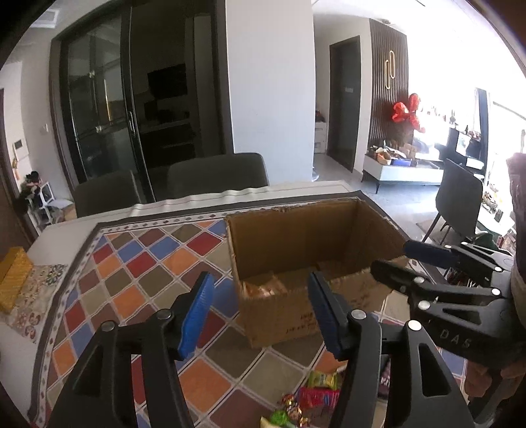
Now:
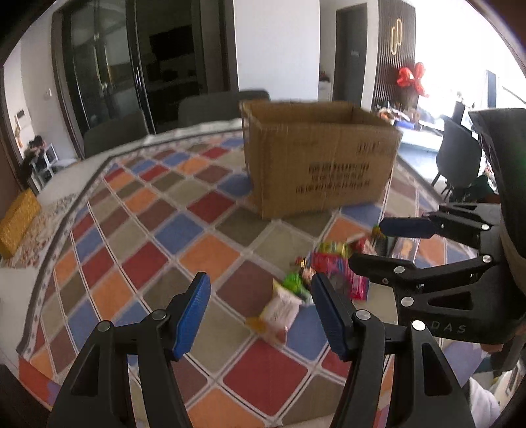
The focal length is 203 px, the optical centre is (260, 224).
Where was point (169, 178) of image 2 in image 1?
[156, 277]
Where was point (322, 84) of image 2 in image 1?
[318, 124]
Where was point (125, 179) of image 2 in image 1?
[113, 265]
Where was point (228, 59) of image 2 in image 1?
[222, 107]
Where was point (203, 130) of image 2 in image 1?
[193, 206]
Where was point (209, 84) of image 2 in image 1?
[202, 130]
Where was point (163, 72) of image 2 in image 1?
[161, 111]
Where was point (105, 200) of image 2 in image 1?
[93, 289]
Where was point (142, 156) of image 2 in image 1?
[129, 233]
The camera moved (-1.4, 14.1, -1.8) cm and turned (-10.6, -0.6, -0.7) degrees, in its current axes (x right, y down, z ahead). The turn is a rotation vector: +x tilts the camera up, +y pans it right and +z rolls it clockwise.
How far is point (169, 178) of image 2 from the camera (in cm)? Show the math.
Match in image 1: (156, 277)
Lens distortion: too large to triangulate
Estimated depth ≈ 41.9 cm
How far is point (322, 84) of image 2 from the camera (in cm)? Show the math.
Match in image 1: (318, 124)
Lens distortion: too large to triangulate
Estimated depth ≈ 278.1 cm
